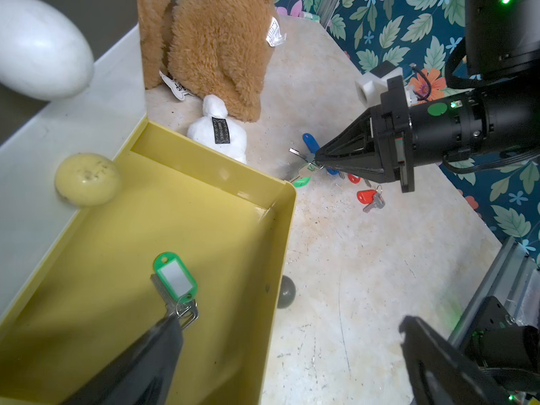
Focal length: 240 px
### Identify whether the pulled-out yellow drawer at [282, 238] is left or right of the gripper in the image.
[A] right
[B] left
[B] left

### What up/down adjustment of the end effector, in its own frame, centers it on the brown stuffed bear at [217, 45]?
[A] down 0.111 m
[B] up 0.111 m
[B] up 0.111 m

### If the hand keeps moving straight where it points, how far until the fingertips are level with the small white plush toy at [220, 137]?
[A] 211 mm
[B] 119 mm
[A] 211 mm

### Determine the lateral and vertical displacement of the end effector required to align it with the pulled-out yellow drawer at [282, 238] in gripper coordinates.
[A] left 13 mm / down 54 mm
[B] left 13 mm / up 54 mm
[A] left 13 mm / down 54 mm

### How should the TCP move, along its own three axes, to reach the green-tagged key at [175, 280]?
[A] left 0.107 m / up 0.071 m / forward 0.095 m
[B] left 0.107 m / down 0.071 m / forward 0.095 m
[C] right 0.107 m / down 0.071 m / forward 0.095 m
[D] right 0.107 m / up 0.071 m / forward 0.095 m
[B] left 0.107 m / down 0.071 m / forward 0.095 m

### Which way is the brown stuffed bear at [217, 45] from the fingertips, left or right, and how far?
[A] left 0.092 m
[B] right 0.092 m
[A] left 0.092 m

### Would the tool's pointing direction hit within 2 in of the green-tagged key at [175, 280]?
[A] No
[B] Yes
[A] No

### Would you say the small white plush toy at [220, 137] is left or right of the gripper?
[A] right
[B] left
[B] left

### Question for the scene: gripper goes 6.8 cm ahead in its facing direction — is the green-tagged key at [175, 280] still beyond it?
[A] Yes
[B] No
[A] Yes

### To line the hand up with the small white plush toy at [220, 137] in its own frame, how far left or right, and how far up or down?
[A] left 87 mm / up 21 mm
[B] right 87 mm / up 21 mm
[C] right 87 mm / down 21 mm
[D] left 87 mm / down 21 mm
[A] left 87 mm / up 21 mm

